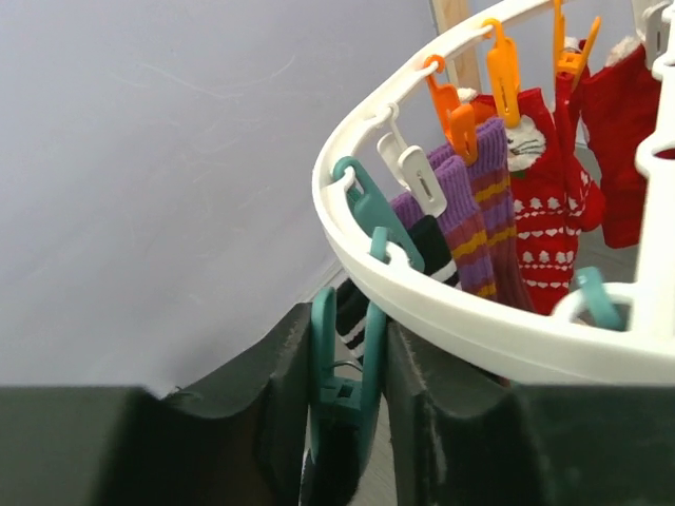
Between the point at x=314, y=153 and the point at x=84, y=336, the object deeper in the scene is the point at x=314, y=153.
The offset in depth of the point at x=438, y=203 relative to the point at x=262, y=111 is -17 in.
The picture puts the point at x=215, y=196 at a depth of 25 in.
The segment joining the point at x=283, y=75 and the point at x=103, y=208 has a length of 12 in.
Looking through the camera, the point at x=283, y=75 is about 25 in away.
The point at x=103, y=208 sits 22 in from the camera.
